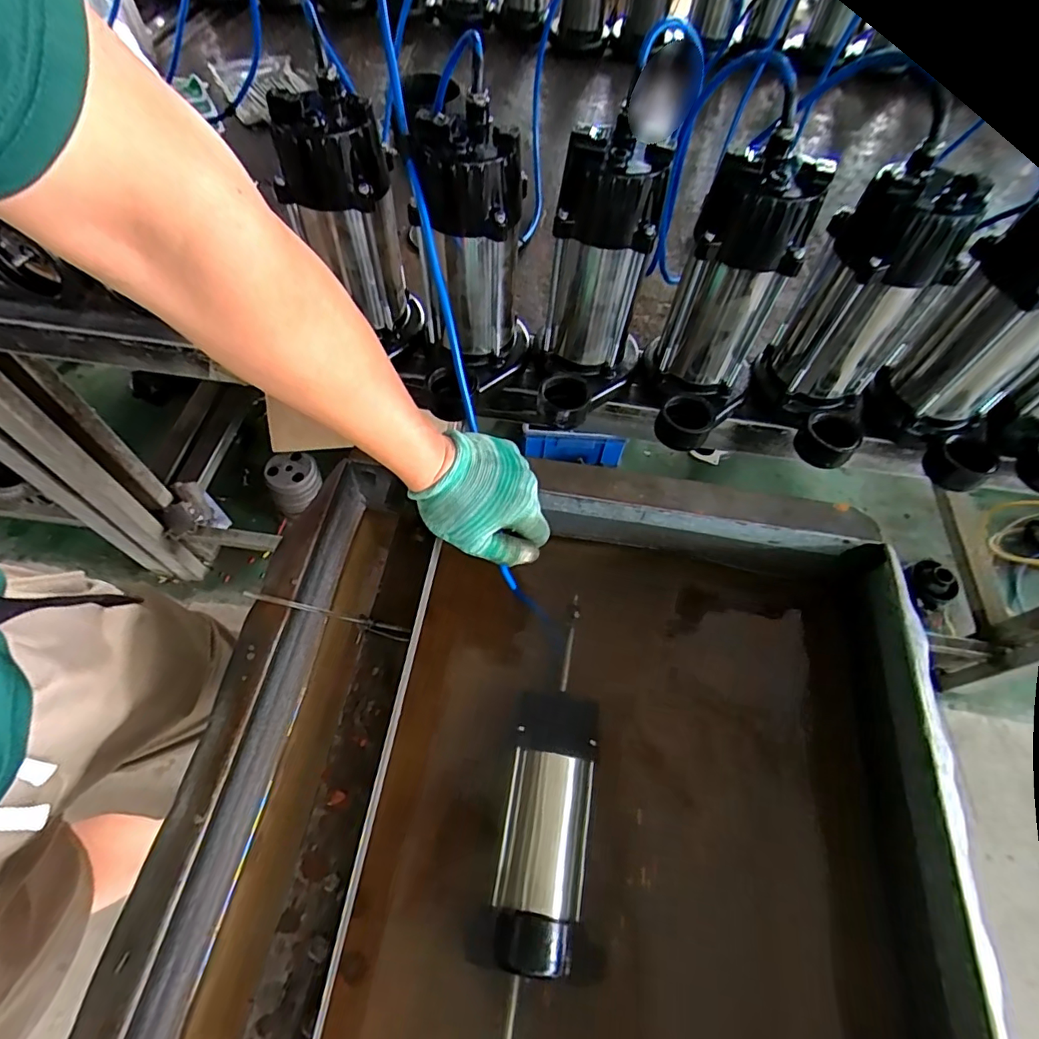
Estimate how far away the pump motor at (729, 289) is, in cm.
51.3
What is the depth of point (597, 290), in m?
0.47
